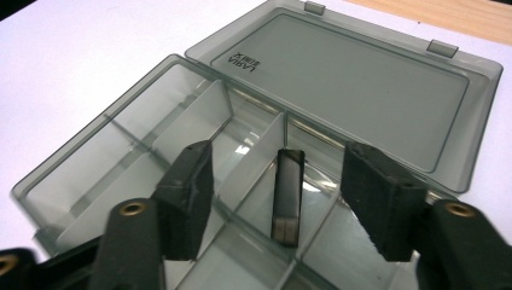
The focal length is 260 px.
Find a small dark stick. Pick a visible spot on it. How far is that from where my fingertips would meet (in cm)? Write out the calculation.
Where the fingertips would meet: at (276, 160), depth ≈ 11.2 cm
Small dark stick: at (288, 199), depth ≈ 15.6 cm
Ahead = object depth − fingertip depth = 15.6 − 11.2 = 4.4 cm
Right of the fingertips ≈ 1.0 cm
Down from the fingertips ≈ 2.6 cm
Straight-line distance = √(ahead² + right² + down²) = √(4.4² + 1.0² + 2.6²) = 5.2 cm
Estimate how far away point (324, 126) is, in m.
0.152
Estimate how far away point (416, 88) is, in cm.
19.8
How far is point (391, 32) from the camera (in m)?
0.220
